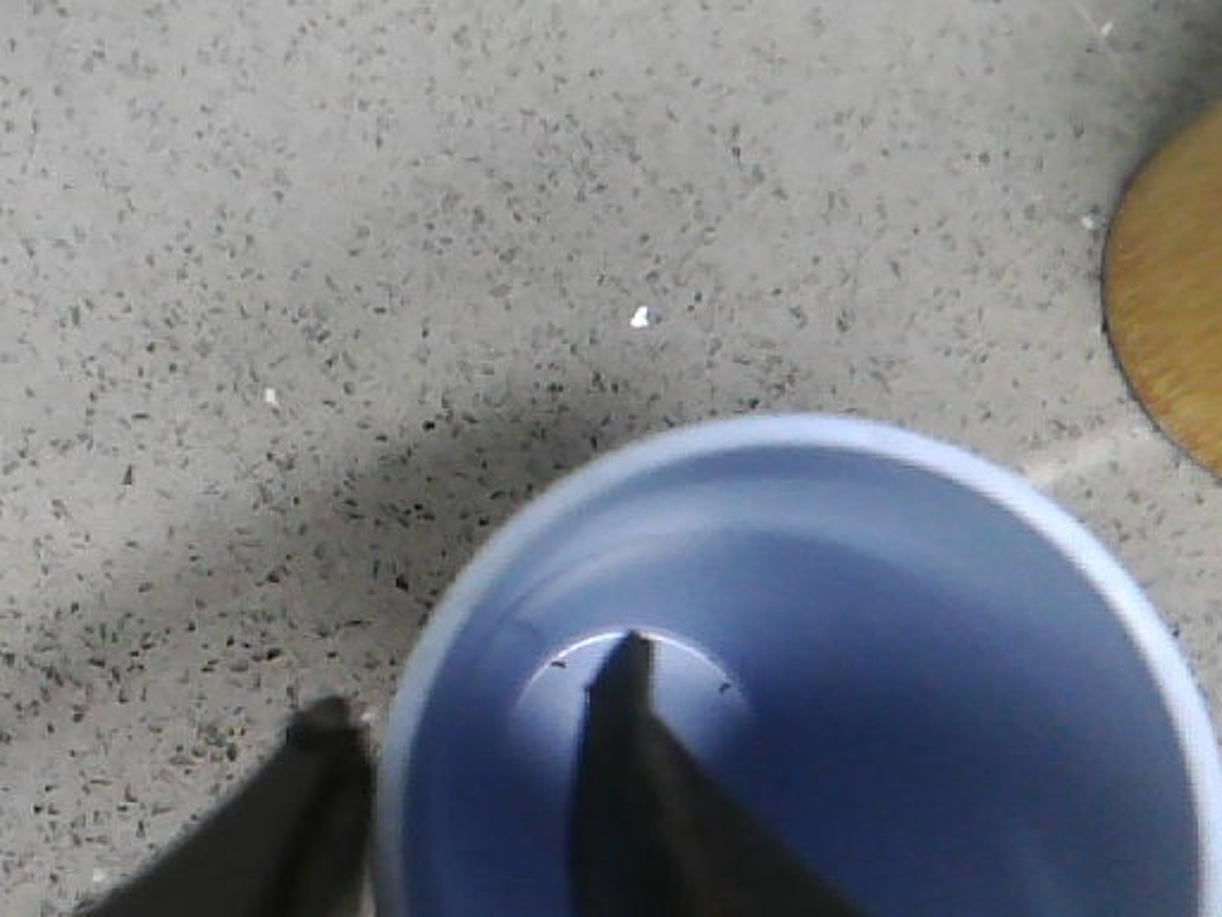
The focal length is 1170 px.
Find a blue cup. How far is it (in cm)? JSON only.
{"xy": [910, 662], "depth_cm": 14.2}
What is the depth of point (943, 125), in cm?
22.7
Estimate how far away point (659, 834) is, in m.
0.094
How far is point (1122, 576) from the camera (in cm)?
10.8
